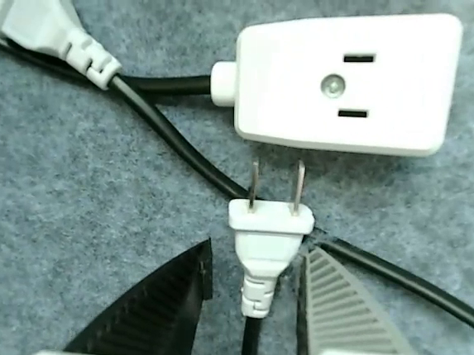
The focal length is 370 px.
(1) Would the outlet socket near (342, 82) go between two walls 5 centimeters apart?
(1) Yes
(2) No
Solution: 1
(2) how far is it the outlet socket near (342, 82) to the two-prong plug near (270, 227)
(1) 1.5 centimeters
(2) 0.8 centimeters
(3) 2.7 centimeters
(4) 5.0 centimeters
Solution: 4
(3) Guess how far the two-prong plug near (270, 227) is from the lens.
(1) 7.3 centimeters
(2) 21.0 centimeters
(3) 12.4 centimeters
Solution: 3
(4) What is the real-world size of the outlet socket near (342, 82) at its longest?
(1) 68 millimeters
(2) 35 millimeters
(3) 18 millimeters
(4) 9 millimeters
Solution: 1
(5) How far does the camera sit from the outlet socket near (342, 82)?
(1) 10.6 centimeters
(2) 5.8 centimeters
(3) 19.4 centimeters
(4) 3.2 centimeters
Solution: 1
